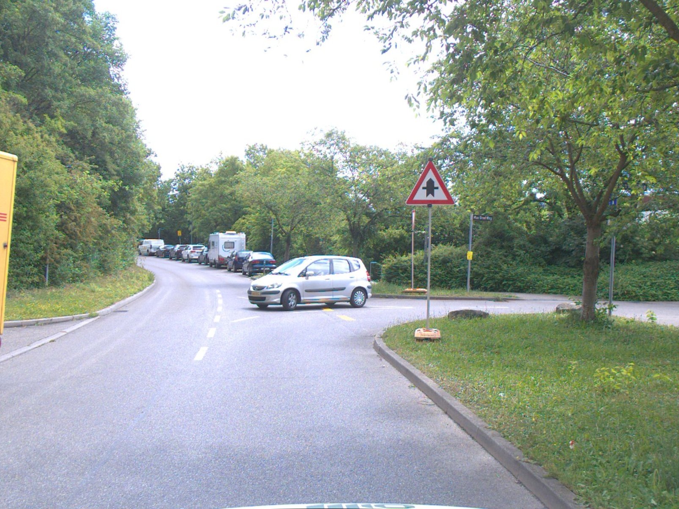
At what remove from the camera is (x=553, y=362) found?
9.25 meters

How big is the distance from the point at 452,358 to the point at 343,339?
3509mm

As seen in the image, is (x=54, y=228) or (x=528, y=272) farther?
(x=528, y=272)

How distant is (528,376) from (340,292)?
12.3 meters

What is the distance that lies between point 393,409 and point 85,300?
44.8 feet

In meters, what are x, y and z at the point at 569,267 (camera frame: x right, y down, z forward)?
(9.32, 0.48, 27.99)

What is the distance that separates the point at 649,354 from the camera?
10.6m

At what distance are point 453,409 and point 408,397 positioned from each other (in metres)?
0.83

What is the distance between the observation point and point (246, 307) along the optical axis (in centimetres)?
2029

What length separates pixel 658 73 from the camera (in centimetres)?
576

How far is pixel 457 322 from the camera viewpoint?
537 inches

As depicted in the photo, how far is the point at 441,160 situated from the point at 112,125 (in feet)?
61.6

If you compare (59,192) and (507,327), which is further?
(59,192)

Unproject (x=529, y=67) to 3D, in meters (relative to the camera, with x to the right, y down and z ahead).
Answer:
(1.88, -1.76, 6.81)

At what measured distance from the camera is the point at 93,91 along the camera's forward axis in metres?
23.8

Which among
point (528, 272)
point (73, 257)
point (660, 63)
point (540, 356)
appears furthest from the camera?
point (528, 272)

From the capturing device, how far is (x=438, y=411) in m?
6.87

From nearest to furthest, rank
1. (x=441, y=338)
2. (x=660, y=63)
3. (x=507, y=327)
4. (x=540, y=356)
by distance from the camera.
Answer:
(x=660, y=63)
(x=540, y=356)
(x=441, y=338)
(x=507, y=327)

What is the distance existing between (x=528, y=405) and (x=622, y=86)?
296cm

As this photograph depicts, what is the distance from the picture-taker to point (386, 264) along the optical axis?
32066 mm

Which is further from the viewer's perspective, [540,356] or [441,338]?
[441,338]

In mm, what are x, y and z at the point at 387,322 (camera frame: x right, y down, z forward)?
(1118, 1505, 15979)

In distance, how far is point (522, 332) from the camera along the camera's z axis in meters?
12.7
